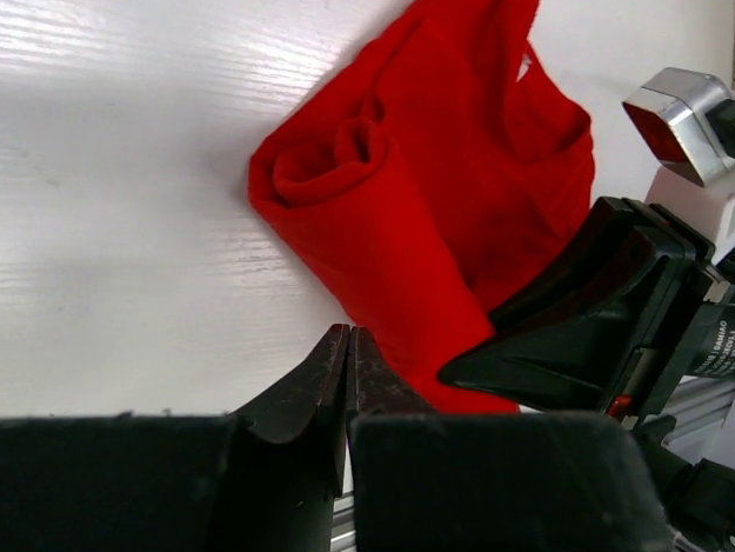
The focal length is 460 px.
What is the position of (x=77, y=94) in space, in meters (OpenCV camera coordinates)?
(-0.116, -0.072, 0.182)

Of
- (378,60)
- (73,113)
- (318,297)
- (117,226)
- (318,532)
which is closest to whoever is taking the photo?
(318,532)

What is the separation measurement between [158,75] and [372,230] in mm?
111

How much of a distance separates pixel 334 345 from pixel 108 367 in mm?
160

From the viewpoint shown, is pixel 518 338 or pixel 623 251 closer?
pixel 623 251

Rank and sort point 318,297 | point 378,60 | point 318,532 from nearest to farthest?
point 318,532 → point 378,60 → point 318,297

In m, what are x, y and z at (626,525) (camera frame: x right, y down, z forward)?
(0.017, 0.016, 0.029)

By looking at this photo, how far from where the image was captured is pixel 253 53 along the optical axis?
21.0 cm

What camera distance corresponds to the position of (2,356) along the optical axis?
0.199 m

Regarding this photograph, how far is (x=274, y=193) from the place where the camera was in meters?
0.216

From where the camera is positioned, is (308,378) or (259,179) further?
(259,179)

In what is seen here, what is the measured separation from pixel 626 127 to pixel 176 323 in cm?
36.2

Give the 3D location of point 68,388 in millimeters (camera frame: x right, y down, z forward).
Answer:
(-143, 54, 217)

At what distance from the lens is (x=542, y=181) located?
12.32 inches

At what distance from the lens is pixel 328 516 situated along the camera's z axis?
0.228 ft

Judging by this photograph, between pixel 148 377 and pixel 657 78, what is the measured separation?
276mm

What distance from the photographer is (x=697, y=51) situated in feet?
1.256

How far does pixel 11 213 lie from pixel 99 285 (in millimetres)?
44

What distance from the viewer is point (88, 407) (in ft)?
0.737

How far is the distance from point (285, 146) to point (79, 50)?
90 mm

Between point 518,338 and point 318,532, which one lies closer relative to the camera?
point 318,532

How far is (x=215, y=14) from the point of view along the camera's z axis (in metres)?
0.197

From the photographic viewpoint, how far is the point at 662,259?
18.2 centimetres
